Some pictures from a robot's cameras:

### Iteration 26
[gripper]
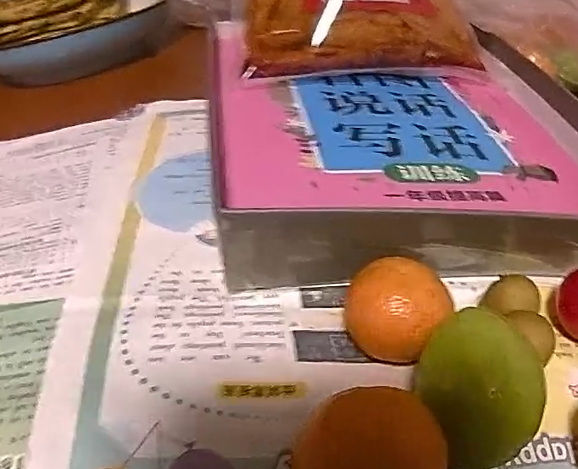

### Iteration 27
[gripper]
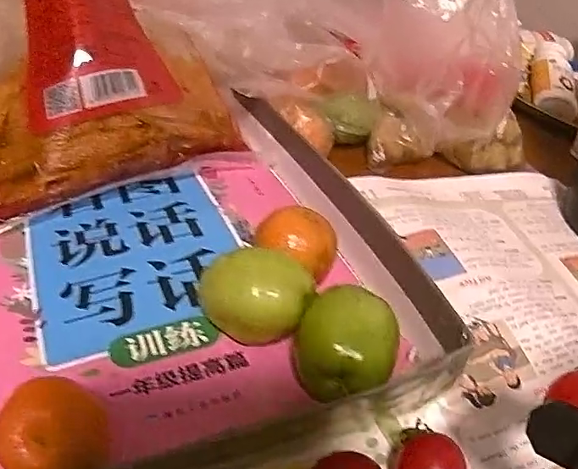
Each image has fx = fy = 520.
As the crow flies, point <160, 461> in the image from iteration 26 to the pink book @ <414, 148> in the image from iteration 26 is 21 cm.

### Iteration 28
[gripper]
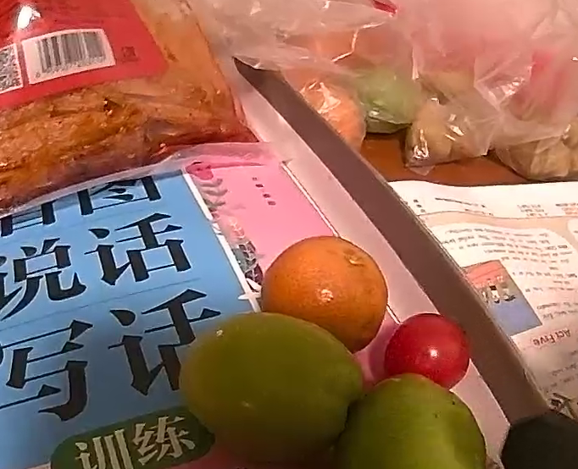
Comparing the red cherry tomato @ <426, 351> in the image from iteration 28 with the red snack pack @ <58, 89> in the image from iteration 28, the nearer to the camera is the red cherry tomato.
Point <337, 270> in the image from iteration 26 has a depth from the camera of 21 cm.

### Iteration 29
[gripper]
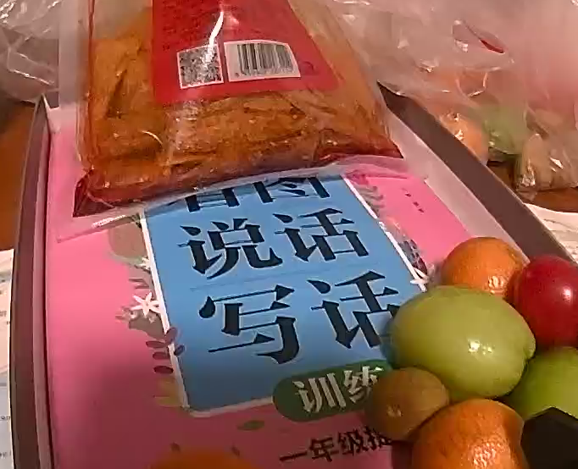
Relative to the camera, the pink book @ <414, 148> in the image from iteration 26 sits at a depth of 29 cm.
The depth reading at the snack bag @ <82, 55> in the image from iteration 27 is 29 cm.
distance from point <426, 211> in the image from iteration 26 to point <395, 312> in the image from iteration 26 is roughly 4 cm
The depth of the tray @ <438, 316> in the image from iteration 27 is 23 cm.
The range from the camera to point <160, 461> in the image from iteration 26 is 15 cm.
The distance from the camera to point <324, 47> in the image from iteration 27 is 35 cm.
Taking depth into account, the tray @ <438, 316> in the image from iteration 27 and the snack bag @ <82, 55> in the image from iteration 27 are 25 cm apart.
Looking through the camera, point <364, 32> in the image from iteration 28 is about 26 cm away.
